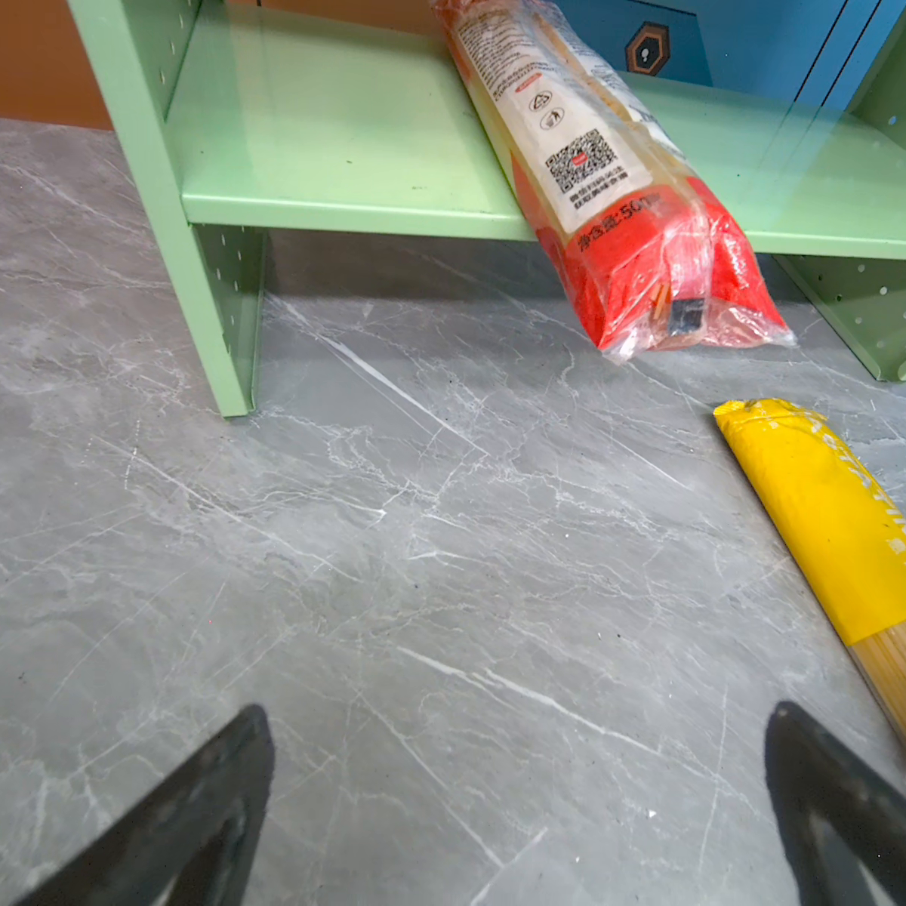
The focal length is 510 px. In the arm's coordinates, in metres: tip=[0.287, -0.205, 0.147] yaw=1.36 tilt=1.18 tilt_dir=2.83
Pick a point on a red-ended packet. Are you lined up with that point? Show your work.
Red-ended packet: pixel (632, 228)
Where the gripper would land if lowered vertically: (432, 824)
Offset right in the picture ~ 0.034 m
Offset up in the picture ~ 0.139 m
Picture right, in the arm's axes = (cos(yaw), sin(yaw)) = (cos(1.36), sin(1.36)) = (0.209, 0.978)
Picture up, in the arm's axes = (-sin(yaw), cos(yaw)) = (-0.978, 0.209)
Move = offset right * picture right + offset up * picture up = 0.034 * (0.209, 0.978) + 0.139 * (-0.978, 0.209) = (-0.129, 0.062) m
Target = tip + move = (0.287, -0.205) + (-0.129, 0.062) = (0.158, -0.143) m
Distance to move = sqrt((-0.129)**2 + 0.062**2) = 0.143 m
Lined up (within 0.02 m)? 0.143 >= 0.02, so no
